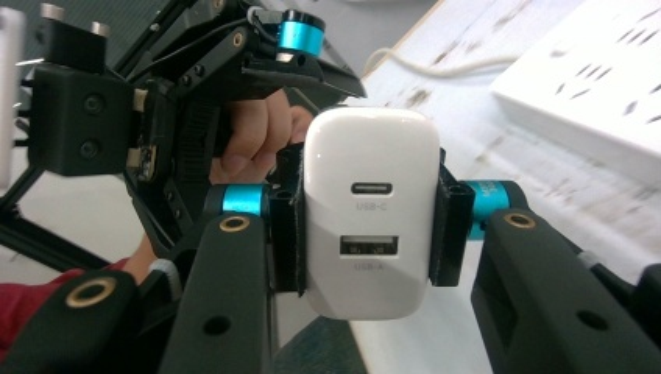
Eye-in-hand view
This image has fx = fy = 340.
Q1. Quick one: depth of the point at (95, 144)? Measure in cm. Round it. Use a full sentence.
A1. The depth of the point at (95, 144) is 15 cm.

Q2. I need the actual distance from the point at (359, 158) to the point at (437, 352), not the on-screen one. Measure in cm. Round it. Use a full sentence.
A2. The Euclidean distance from the point at (359, 158) to the point at (437, 352) measures 14 cm.

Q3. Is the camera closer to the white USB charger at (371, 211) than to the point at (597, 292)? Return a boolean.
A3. False

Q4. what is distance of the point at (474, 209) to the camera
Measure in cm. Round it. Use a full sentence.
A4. In camera coordinates, the point at (474, 209) has a depth of 9 cm.

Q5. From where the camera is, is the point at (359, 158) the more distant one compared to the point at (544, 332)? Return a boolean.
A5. True

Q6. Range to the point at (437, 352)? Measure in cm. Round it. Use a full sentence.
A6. From where the picture was taken, the point at (437, 352) is about 17 cm away.

